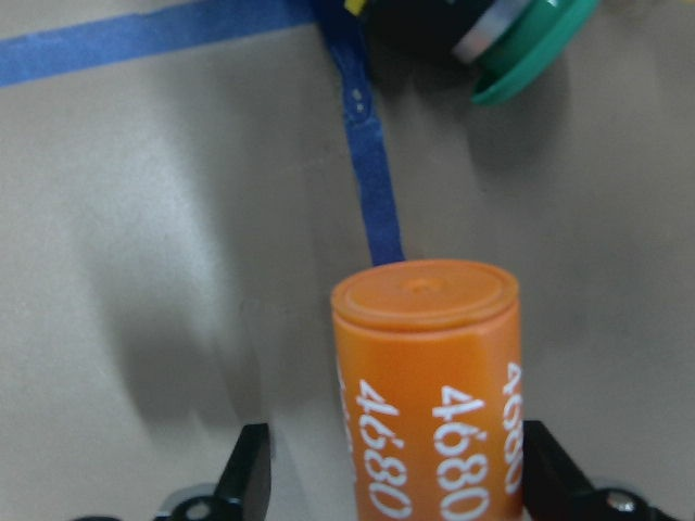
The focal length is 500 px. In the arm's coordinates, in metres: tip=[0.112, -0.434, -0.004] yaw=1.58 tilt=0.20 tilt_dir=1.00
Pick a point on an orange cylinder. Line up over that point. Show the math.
Orange cylinder: pixel (428, 342)
Spot straight below the gripper: (386, 436)
Offset right in the image ≈ -0.003 m
Offset up in the image ≈ 0.051 m
Image right, in the arm's axes = (cos(yaw), sin(yaw)) = (cos(1.58), sin(1.58)) = (-0.009, 1.000)
Image up, in the arm's axes = (-sin(yaw), cos(yaw)) = (-1.000, -0.009)
Move = offset right · image right + offset up · image up = -0.003 · (-0.009, 1.000) + 0.051 · (-1.000, -0.009) = (-0.051, -0.003) m
Target = tip + move = (0.112, -0.434) + (-0.051, -0.003) = (0.061, -0.437) m
Length of the move = √((-0.051)² + (-0.003)²) = 0.051 m
Lined up before moving (within 0.02 m)? 0.051 ≥ 0.02, so no
